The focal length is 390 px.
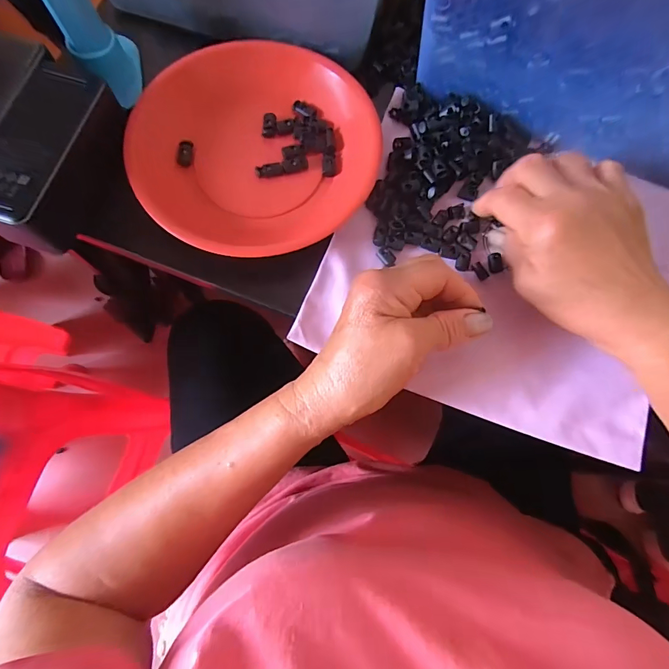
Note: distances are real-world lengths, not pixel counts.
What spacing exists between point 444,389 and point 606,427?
0.389 ft

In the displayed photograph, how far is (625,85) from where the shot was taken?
267 mm

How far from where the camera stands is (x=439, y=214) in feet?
1.030

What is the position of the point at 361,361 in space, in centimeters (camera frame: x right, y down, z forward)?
(1.6, 1.6, 22.0)

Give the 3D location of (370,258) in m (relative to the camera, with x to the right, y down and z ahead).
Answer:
(0.028, -0.059, 0.305)

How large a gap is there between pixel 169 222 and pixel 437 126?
8.79 inches

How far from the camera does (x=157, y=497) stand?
0.245 m

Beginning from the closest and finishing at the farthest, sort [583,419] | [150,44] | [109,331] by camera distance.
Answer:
[583,419] → [150,44] → [109,331]

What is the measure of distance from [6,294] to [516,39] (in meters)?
1.298

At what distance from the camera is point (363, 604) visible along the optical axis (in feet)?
0.633

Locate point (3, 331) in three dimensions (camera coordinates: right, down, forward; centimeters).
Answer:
(-73.3, -0.6, 86.2)

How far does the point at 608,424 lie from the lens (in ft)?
0.921

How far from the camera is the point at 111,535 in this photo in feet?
0.803

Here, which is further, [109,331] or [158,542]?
[109,331]

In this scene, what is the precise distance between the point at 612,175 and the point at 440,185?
0.378 feet

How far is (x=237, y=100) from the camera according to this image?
1.084 feet

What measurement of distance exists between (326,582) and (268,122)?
33.5 centimetres

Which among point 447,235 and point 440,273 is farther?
point 447,235

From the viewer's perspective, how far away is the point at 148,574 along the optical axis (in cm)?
24.8

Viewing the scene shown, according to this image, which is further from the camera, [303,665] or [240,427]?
[240,427]

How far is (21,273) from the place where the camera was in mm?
1065

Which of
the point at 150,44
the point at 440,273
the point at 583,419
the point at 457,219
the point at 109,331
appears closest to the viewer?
the point at 440,273

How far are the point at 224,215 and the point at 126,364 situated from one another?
89.0 centimetres
